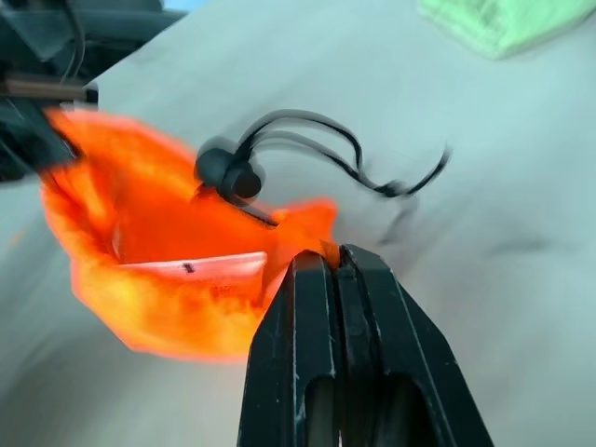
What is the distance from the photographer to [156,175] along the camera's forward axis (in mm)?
162

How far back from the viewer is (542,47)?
0.331m

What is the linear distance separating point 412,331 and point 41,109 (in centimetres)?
20.0

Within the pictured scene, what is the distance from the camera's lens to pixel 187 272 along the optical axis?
0.142 meters

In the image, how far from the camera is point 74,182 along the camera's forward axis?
0.527 feet

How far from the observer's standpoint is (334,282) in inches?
3.00

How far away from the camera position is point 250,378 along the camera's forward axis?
0.190 ft

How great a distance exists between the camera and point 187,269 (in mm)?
142

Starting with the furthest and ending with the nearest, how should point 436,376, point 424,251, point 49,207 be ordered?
point 424,251, point 49,207, point 436,376

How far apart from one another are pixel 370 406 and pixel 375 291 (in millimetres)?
20

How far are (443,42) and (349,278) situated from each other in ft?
1.264

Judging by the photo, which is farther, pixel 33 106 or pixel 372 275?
pixel 33 106

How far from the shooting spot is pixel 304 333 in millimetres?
62

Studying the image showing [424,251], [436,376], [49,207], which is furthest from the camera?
[424,251]

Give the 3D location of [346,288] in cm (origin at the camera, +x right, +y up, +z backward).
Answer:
(1.1, -1.3, -7.4)

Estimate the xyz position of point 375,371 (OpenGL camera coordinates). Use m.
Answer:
(0.013, -0.024, -0.060)

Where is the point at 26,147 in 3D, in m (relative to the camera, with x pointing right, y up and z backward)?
(-0.133, 0.038, -0.180)

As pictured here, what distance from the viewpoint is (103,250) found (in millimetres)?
155

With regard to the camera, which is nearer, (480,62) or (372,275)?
(372,275)

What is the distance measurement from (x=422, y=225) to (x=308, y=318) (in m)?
0.223

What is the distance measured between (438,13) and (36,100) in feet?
1.316

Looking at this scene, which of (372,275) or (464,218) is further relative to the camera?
(464,218)

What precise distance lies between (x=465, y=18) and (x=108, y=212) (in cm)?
39.1
